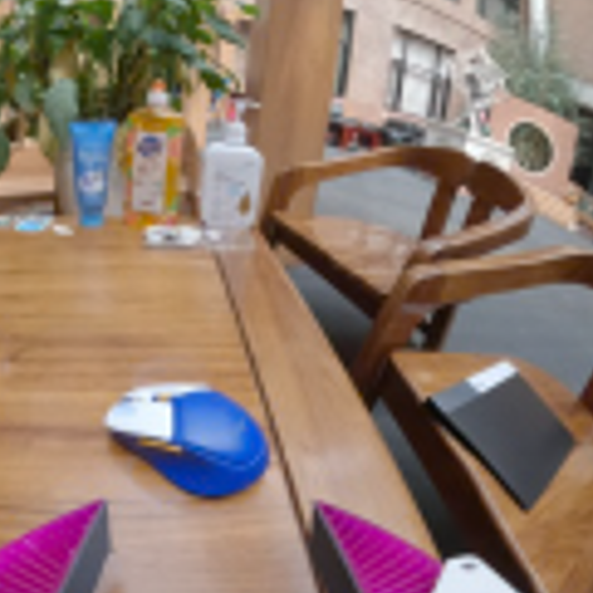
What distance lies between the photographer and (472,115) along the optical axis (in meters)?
5.49

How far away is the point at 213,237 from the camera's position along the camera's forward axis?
1.882ft

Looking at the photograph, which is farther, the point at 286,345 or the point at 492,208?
the point at 492,208

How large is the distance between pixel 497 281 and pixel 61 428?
77.2 centimetres

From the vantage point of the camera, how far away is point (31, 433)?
23.4cm

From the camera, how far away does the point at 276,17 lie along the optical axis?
1.43m

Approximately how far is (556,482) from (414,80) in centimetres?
752.5

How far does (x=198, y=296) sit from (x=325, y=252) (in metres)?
0.71

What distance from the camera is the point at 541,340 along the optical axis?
2.05 meters

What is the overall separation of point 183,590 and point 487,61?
21.616 ft

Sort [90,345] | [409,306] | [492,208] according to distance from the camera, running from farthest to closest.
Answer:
1. [492,208]
2. [409,306]
3. [90,345]

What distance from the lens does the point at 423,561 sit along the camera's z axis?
0.10 metres

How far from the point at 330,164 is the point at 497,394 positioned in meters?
0.93

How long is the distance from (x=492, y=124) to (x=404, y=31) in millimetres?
2119

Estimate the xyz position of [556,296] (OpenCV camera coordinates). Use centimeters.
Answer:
(203.6, -7.4, 284.9)

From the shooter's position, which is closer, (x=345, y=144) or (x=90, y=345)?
(x=90, y=345)

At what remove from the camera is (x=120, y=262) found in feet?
1.60

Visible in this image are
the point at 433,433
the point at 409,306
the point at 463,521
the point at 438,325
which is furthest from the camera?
the point at 438,325

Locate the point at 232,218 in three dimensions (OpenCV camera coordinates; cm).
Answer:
(-9.1, -11.8, 62.9)

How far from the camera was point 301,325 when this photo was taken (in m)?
0.43

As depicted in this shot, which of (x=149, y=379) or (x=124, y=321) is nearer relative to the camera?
(x=149, y=379)

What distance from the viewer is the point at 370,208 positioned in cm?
336.5

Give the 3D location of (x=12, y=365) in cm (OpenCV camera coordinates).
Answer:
(-22.6, 5.1, 28.7)
